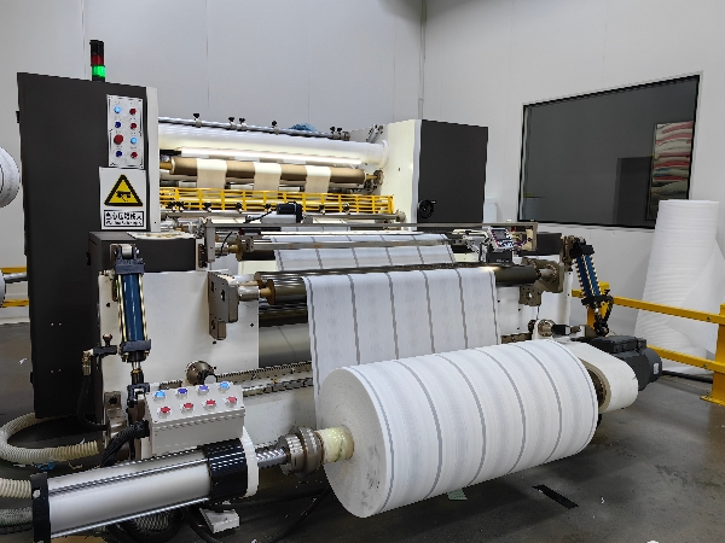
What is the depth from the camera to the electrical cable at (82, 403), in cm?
210.1
